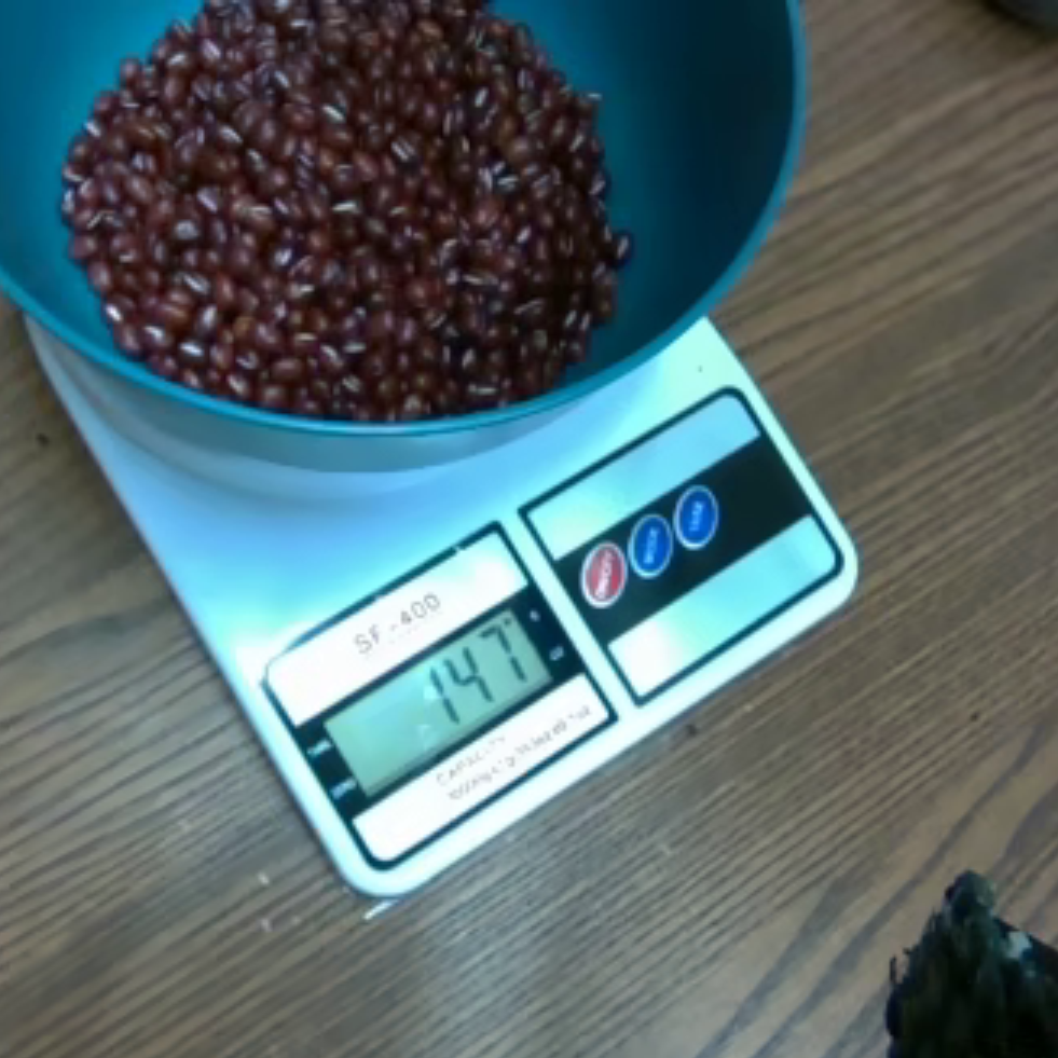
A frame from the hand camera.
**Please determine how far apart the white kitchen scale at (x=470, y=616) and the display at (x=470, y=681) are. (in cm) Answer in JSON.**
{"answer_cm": 1.5}

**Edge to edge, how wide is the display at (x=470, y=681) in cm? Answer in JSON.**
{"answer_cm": 2.0}

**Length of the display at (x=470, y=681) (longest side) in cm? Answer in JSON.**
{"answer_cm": 5.2}

